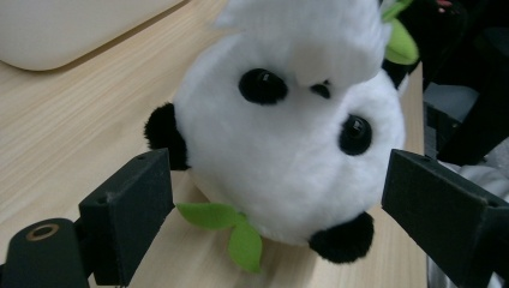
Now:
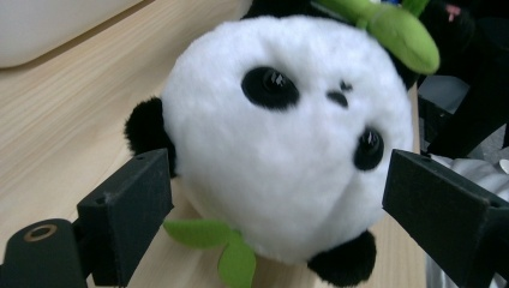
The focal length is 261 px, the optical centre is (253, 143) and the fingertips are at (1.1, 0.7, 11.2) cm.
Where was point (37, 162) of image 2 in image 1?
[70, 153]
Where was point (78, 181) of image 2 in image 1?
[105, 171]
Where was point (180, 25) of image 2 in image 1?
[197, 34]
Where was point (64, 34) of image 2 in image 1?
[95, 40]
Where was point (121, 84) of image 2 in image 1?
[143, 86]
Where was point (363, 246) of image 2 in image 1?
[360, 227]
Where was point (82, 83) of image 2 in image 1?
[109, 85]
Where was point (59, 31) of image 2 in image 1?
[91, 38]
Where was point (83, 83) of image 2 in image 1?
[110, 85]
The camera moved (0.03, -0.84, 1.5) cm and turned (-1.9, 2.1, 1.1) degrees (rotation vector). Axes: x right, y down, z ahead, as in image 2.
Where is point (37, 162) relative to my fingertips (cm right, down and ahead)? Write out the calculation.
Match in image 1: (70, 153)
Lens distortion: small
Corrected for the turn = (70, 153) rotated by (1.9, -2.1, -1.1) degrees = (56, 148)
Parallax in x = 56 - 37 = 19 px
Pixels from centre = 56 - 253 = -197 px
Depth = (focal length * move right - pixels from centre * move ahead) / parallax = (261 * 0.03 - (-197) * 1.5) / 19 = (7.83 - (-295.5)) / 19 = 303.33 / 19 = 16.0 cm
Right of the camera ~ -13.4 cm
Down from the camera ~ 1.2 cm
From the fingertips = (right, down, depth) - fingertips = (-13.4, 1.2, 16.0) - (1.1, 0.7, 11.2) = (-14.5, 0.5, 4.8) cm
Would closing now pinch that exact spot? no
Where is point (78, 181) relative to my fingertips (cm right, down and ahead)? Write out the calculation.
Match in image 1: (105, 171)
Lens distortion: small
Corrected for the turn = (105, 171) rotated by (1.9, -2.1, -1.1) degrees = (93, 166)
Parallax in x = 93 - 78 = 15 px
Pixels from centre = 93 - 253 = -160 px
Depth = (focal length * move right - pixels from centre * move ahead) / parallax = (261 * 0.03 - (-160) * 1.5) / 15 = (7.83 - (-240)) / 15 = 247.83 / 15 = 16.5 cm
Right of the camera = (x - centre x) * depth / focal length = (78 - 253) * 16.5 / 261 = -11.1 cm
Down from the camera = (y - centre y) * depth / focal length = (181 - 143) * 16.5 / 261 = 2.4 cm
From the fingertips = (right, down, depth) - fingertips = (-11.1, 2.4, 16.5) - (1.1, 0.7, 11.2) = (-12.2, 1.7, 5.3) cm
Would closing now pinch that exact spot? no
